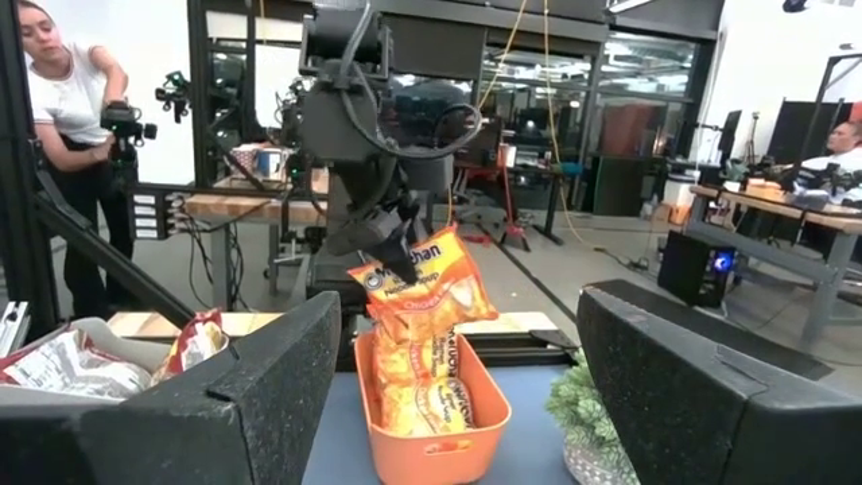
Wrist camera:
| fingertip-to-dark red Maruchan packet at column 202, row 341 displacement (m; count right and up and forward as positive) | (-0.251, -0.209, 0.299) |
